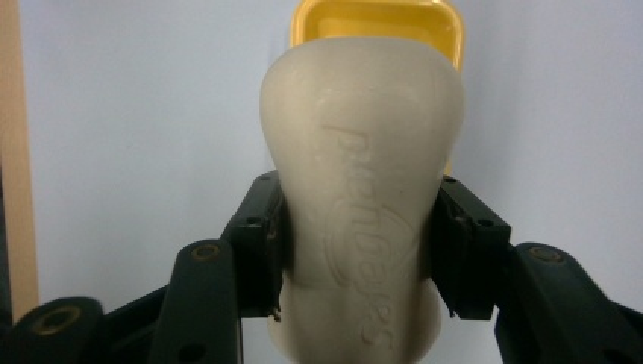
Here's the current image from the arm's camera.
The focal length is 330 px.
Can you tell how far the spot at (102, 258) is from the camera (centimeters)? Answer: ~21.8 centimeters
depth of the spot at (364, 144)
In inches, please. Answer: ~2.5 inches
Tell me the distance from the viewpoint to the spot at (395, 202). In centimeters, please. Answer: ~6.9 centimeters
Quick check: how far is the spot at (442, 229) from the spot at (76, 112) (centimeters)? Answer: ~22.5 centimeters
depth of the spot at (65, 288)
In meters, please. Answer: ~0.219 meters
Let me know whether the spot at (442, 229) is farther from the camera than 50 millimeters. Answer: Yes
